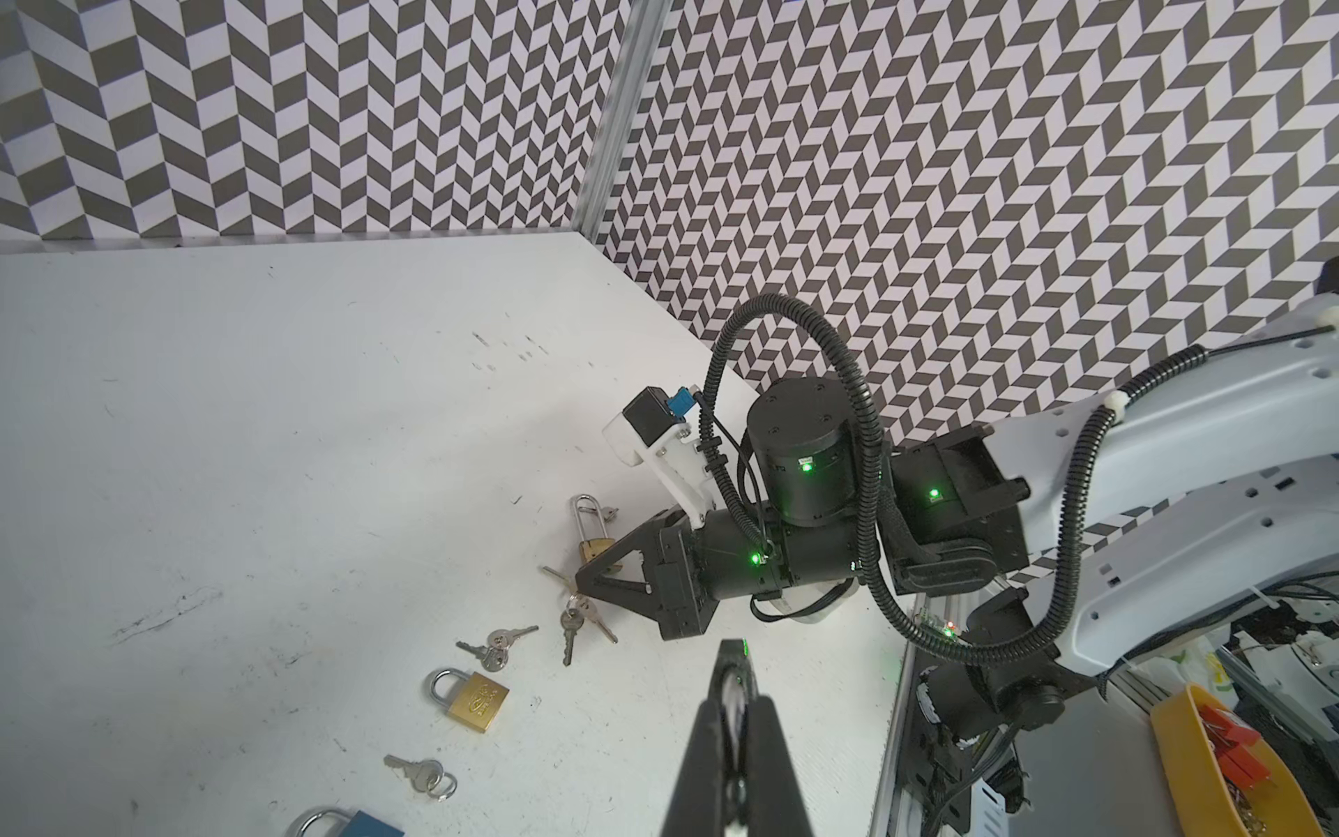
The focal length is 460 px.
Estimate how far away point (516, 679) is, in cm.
30.1
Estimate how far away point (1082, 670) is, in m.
0.34
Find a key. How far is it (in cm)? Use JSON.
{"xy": [569, 620], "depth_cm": 34.2}
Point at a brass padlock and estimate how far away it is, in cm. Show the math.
Position in the image: (476, 704)
Opposite edges: (430, 676), (496, 712)
Size in the image = sqrt((496 - 430)**2 + (712 - 676)**2) = 75 px
Real size ~ 4.5 cm
Distance from the camera = focal length * real size / size in the image = 460 * 4.5 / 75 = 27.6 cm
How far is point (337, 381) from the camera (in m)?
0.37
